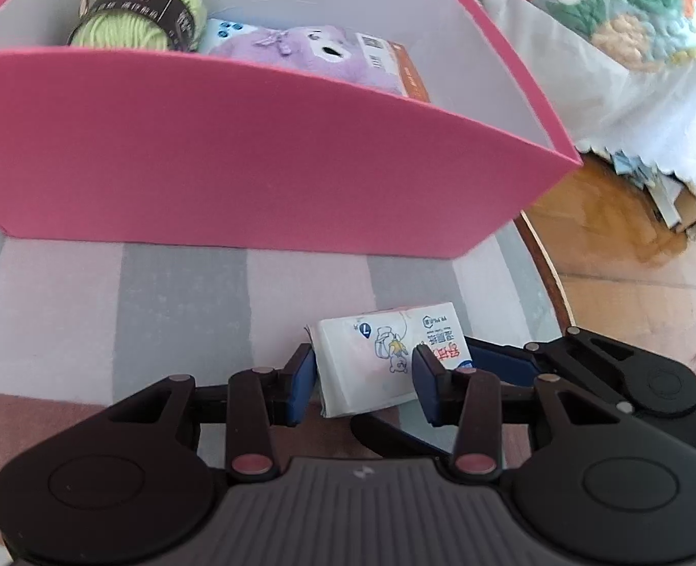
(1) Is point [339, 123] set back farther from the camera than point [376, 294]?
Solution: No
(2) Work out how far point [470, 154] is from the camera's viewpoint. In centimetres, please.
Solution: 12.7 centimetres or so.
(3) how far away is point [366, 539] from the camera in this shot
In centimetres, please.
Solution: 4.5 centimetres or so.
